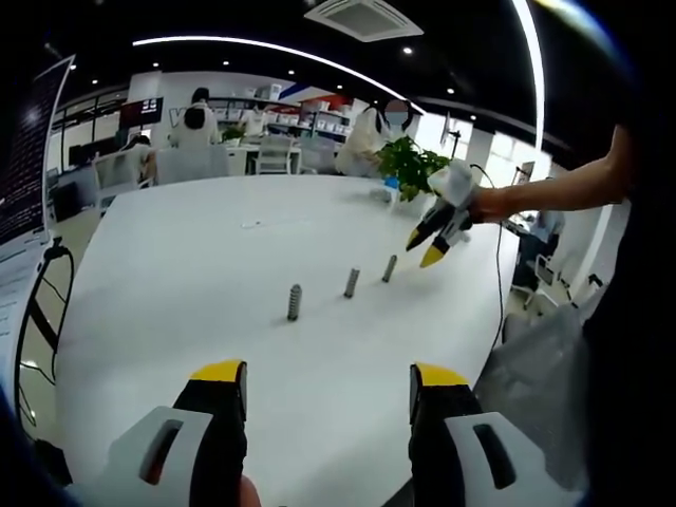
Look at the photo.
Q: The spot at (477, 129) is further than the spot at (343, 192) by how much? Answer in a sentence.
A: The range offset of the spot at (477, 129) beyond the spot at (343, 192) is 301.9 cm.
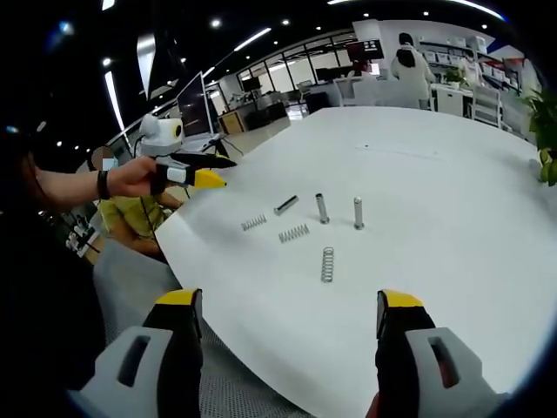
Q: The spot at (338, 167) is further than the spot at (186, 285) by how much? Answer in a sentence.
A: The range offset of the spot at (338, 167) beyond the spot at (186, 285) is 14.6 cm.
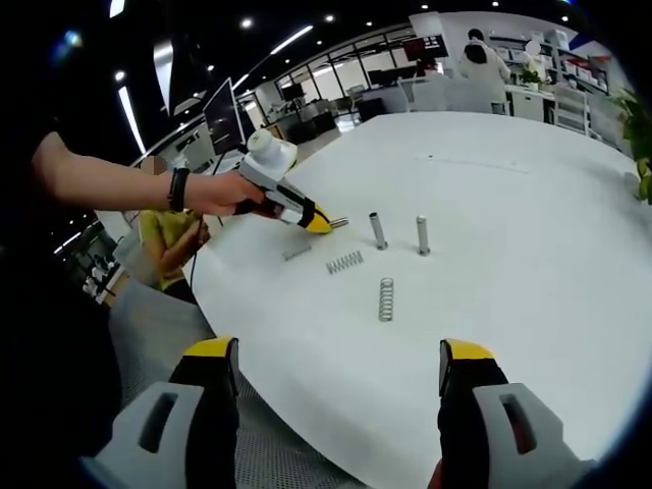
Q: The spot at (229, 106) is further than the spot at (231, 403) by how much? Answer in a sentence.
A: The range offset of the spot at (229, 106) beyond the spot at (231, 403) is 39.1 cm.
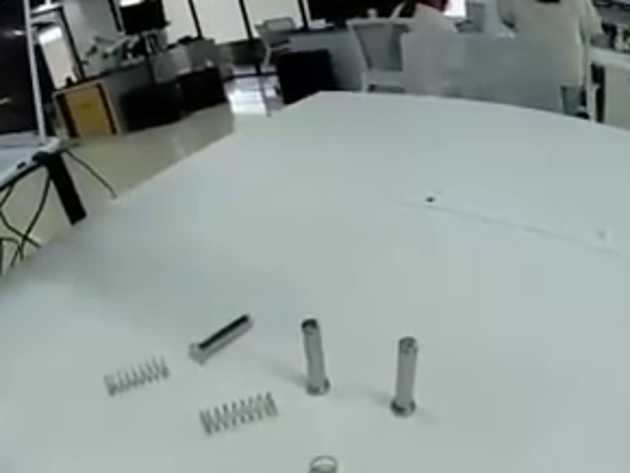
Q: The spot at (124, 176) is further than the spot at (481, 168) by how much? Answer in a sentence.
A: The range offset of the spot at (124, 176) beyond the spot at (481, 168) is 267.6 cm.
